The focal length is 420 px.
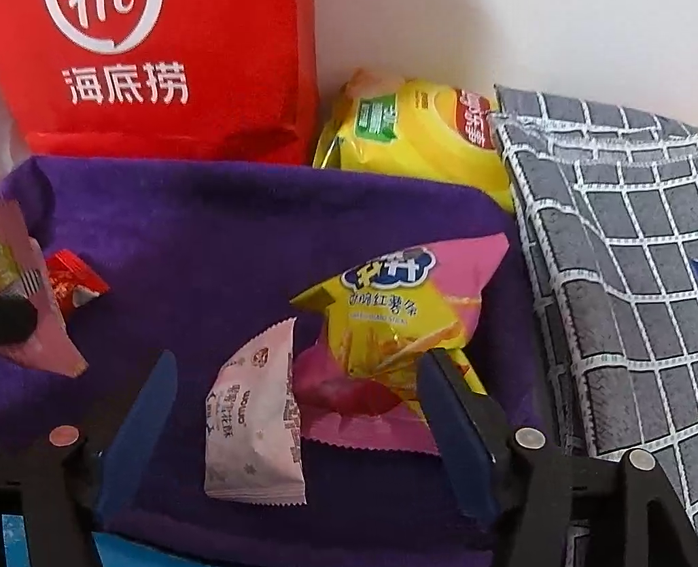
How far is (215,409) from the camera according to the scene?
0.527 feet

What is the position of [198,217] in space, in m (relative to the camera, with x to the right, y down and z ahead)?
(-0.095, -0.041, 0.250)

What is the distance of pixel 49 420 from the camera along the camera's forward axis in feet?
0.535

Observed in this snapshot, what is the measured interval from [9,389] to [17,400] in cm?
1.0

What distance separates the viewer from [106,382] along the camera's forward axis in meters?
0.182

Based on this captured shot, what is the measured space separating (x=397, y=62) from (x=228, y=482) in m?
0.306

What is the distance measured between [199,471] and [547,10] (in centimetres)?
37.7

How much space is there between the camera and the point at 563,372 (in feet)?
0.618

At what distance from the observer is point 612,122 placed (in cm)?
26.0

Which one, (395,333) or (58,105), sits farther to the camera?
(58,105)

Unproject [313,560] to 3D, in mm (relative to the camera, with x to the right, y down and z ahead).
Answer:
(-9, 98, 124)

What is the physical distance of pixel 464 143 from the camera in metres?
0.263

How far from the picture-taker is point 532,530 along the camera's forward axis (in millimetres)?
56

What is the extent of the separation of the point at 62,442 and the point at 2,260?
10.3cm

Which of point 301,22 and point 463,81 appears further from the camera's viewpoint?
point 463,81

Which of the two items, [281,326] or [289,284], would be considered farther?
[289,284]

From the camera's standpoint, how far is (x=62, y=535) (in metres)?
0.045
